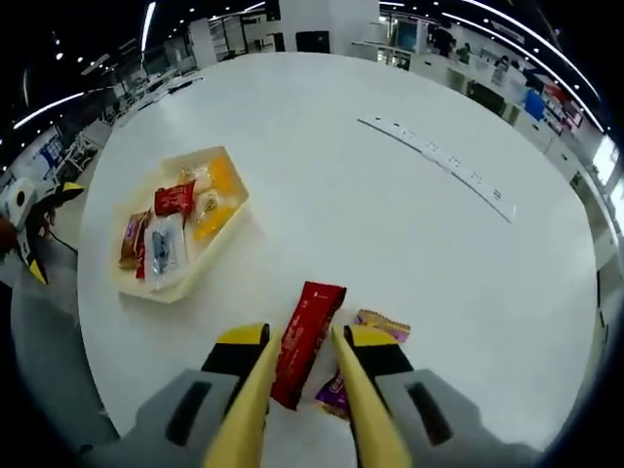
What distance separates pixel x=422, y=171 from the camera? No need to be exact. 9 in.
How far is pixel x=266, y=130 from where the picture was taken? No need to be exact. Looks like 12 in.
Depth of pixel x=251, y=336 from the viewer? No need to be exact. Looks like 3 in.
Seen from the camera, which is farther off, pixel x=211, y=263 or pixel x=241, y=130? Pixel x=241, y=130 is the more distant one.
